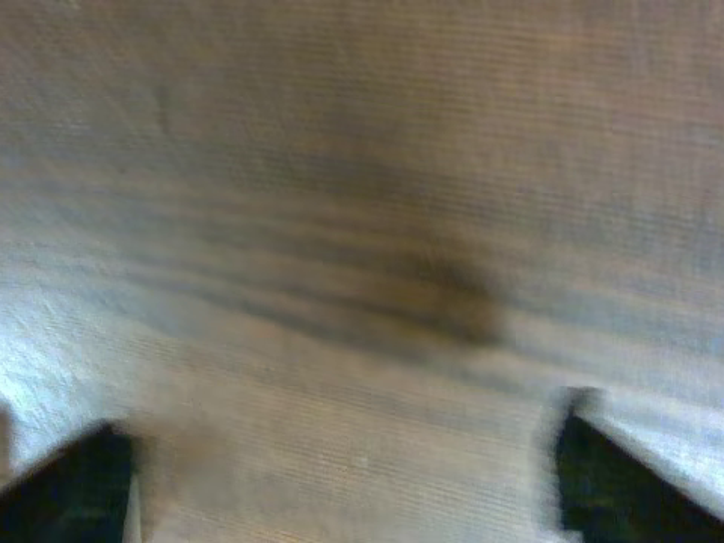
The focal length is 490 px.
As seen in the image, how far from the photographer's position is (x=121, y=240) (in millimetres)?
128

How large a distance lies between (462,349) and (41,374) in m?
0.122

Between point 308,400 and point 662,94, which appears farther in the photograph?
point 308,400

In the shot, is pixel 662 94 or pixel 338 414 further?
pixel 338 414

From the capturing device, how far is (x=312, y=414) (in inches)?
5.18

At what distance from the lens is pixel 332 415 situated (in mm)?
131

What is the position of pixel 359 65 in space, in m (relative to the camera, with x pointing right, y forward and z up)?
(-0.001, 0.115, 0.048)

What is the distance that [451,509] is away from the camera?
133 millimetres

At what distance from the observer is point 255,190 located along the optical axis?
0.122 metres

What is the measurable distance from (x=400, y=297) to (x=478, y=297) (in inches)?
0.74

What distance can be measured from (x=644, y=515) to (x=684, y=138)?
0.082 metres

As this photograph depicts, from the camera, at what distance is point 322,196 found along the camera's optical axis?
12.1 cm

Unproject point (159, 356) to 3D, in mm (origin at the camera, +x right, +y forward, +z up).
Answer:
(-57, 133, -24)

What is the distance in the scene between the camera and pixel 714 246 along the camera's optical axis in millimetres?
115

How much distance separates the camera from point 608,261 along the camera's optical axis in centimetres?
11.8

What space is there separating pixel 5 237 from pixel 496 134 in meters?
0.136

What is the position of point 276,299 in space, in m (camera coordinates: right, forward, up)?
(-0.023, 0.127, -0.007)

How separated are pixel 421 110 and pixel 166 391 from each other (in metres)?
0.102

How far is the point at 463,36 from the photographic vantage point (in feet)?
0.366

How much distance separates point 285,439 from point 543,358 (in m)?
0.071
